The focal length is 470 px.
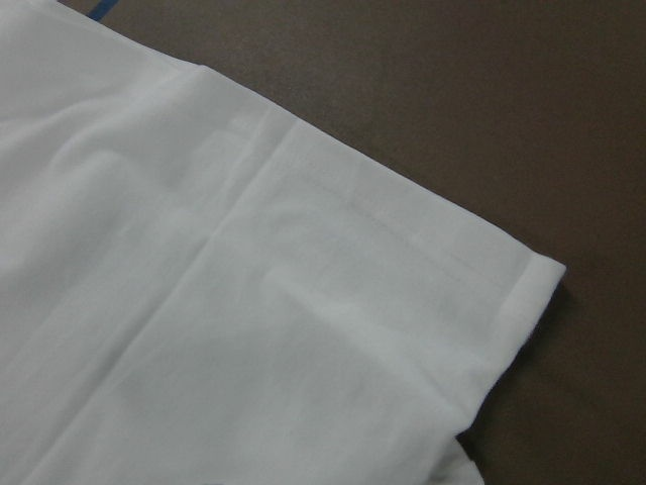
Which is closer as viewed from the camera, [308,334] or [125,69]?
[308,334]

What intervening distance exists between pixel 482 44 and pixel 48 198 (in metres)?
0.211

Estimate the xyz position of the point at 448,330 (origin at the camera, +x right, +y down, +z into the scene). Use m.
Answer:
(0.046, 0.033, 0.173)

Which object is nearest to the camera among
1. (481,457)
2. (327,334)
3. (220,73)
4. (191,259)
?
(481,457)

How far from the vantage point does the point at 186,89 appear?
0.719 feet

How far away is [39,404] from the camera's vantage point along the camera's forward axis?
0.197 meters

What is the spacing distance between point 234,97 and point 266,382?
0.413ft

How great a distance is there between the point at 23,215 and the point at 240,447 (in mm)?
151

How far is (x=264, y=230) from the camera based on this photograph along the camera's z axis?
0.657 feet

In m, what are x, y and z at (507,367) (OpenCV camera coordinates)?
(0.065, 0.045, 0.165)

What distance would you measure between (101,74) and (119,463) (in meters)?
0.184

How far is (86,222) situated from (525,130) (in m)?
0.195

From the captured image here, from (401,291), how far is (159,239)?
108 millimetres

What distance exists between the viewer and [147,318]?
20.0 centimetres

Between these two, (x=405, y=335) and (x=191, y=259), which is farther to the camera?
(x=191, y=259)

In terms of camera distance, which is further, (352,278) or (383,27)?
(383,27)

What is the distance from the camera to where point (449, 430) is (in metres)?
0.164

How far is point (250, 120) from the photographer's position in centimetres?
21.0

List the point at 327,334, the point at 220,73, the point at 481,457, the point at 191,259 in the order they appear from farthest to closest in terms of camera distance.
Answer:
1. the point at 220,73
2. the point at 191,259
3. the point at 327,334
4. the point at 481,457

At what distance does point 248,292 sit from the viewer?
195 mm

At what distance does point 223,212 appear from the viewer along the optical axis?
204 millimetres

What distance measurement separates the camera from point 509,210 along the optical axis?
0.180 m

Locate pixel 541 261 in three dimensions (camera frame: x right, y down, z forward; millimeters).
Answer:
(79, 7, 171)
